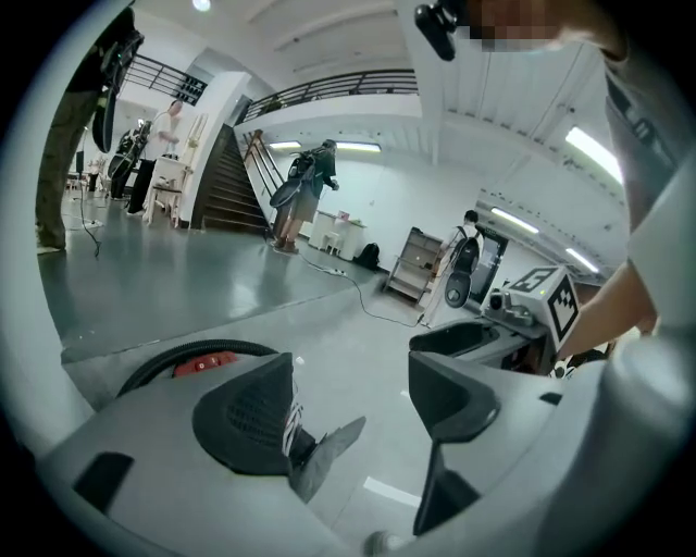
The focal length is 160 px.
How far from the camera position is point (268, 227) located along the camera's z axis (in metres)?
2.703

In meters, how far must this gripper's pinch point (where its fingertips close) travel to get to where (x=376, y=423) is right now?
0.861

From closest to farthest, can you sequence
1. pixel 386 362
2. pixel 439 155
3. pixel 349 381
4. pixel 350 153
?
pixel 349 381 < pixel 386 362 < pixel 439 155 < pixel 350 153

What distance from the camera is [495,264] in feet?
14.373

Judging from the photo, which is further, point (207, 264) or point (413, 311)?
point (413, 311)

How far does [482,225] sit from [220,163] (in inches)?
272.68

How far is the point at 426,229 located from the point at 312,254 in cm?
216.8

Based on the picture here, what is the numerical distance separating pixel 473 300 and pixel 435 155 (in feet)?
15.328

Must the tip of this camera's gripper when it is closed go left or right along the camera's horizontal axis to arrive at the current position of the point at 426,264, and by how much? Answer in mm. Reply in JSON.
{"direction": "right", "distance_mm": 1336}

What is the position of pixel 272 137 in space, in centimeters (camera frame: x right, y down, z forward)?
(-217.5, -382.4, 346.8)

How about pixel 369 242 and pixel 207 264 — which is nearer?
pixel 207 264

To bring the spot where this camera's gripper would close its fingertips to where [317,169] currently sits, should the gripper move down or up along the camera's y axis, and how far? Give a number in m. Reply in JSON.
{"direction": "up", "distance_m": 1.366}

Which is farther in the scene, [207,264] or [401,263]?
[401,263]

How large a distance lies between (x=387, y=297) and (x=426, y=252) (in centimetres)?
110.7

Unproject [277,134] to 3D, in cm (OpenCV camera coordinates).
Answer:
(-190.7, -368.6, 326.2)

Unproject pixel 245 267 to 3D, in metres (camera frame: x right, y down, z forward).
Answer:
(-0.829, -0.069, 1.153)

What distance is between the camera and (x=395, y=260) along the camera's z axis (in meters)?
3.184

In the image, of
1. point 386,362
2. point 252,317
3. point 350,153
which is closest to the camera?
point 252,317

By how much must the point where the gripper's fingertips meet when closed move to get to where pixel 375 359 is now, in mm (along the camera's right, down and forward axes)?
(173, 566, 1019)

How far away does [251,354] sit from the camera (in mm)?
397

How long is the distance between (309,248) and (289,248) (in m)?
0.803

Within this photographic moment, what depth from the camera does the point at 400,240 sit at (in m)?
3.122

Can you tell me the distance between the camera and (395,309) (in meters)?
2.315

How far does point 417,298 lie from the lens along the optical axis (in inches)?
117.21

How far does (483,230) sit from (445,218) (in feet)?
9.856

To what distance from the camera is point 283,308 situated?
33.08 inches

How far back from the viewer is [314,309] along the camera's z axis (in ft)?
3.731
